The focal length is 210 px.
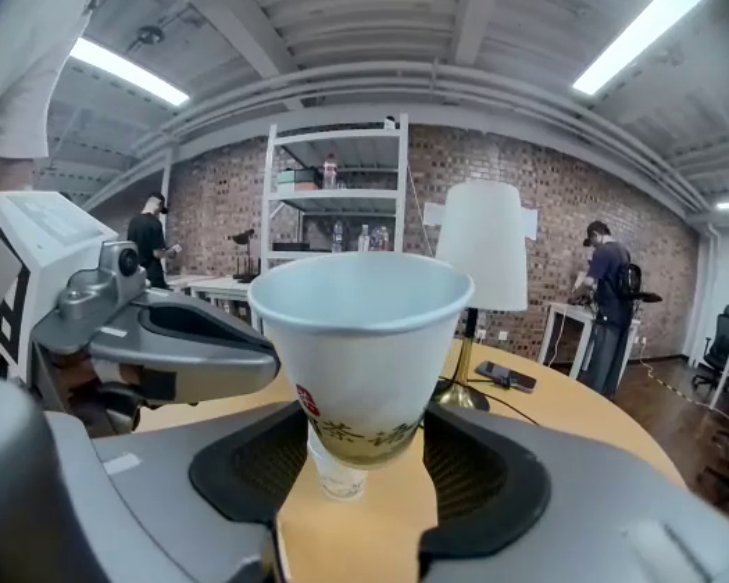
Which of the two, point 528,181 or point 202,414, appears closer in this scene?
point 202,414

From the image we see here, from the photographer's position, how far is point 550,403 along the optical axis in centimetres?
32.9

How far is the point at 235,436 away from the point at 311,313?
0.065m

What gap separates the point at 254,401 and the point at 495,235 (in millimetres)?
470

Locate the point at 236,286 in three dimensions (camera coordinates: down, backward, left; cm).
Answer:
(-4.9, -163.0, 108.9)

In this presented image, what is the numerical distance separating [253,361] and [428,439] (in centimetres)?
10.4

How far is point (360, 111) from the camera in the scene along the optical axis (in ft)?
5.780

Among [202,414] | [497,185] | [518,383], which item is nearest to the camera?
[497,185]

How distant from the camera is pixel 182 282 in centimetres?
173.3

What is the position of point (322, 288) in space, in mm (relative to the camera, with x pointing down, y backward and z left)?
(-2, -109, 22)

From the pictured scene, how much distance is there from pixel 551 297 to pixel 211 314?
101.80 inches

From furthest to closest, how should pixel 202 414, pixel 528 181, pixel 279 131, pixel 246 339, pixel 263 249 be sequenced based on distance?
pixel 279 131, pixel 528 181, pixel 263 249, pixel 202 414, pixel 246 339

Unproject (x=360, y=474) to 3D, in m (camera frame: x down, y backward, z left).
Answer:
(0.178, -0.164, 0.004)

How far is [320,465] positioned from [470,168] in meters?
2.268

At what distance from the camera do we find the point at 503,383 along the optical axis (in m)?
0.403

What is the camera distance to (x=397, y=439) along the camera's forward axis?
8.5cm

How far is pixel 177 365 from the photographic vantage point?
0.075 metres

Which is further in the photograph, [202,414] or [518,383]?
[518,383]

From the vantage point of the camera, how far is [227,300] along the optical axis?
87.10 inches

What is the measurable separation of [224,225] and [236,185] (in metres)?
0.487

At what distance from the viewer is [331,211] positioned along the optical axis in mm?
1891

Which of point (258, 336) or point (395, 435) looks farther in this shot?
point (258, 336)

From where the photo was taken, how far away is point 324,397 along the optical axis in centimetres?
6.6
